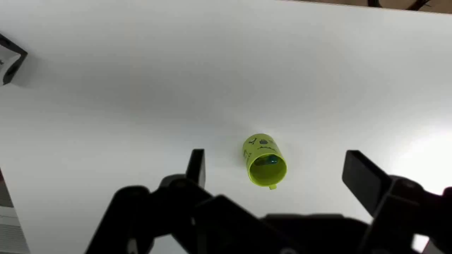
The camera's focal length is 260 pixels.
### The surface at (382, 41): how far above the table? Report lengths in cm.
about 0.0 cm

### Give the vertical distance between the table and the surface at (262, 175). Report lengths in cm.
about 7.0 cm

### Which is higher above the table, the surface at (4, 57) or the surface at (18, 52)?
the surface at (4, 57)

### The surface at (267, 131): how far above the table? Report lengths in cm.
about 0.0 cm

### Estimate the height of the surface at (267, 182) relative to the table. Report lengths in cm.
about 9.3 cm

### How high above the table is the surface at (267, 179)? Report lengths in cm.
about 8.3 cm

